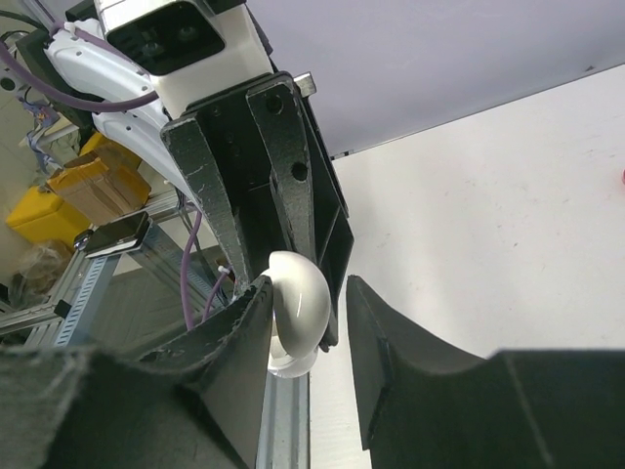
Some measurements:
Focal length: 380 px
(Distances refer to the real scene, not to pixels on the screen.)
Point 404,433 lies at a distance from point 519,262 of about 44.2 centimetres.
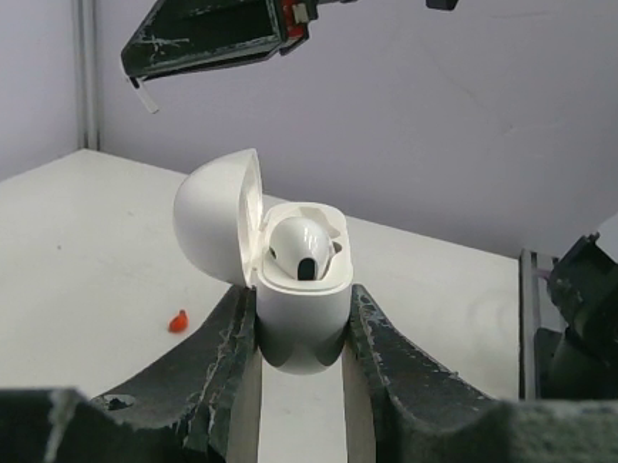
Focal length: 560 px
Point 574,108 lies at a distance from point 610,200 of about 13.3 centimetres.
